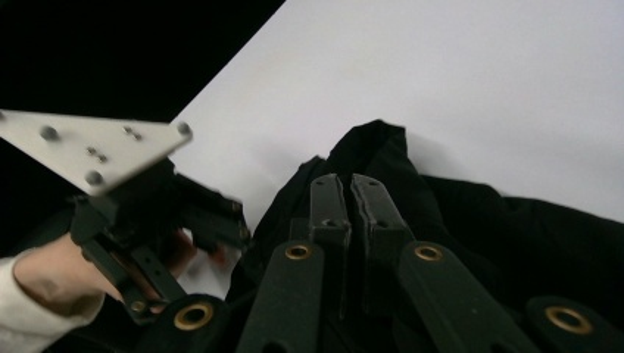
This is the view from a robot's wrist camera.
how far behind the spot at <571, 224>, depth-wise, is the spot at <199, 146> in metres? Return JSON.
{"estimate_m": 0.306}
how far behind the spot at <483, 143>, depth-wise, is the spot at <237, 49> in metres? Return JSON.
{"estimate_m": 0.448}
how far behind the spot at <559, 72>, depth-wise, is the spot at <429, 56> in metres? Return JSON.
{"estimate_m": 0.073}
